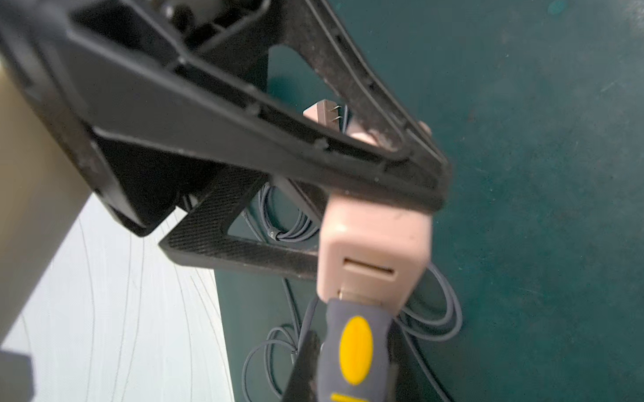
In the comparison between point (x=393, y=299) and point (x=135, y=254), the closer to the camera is point (x=393, y=299).
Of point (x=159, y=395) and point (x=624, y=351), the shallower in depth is point (x=624, y=351).
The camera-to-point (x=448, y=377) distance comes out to 27.9 centimeters.
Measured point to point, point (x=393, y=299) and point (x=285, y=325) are 42.5 centimeters apart.
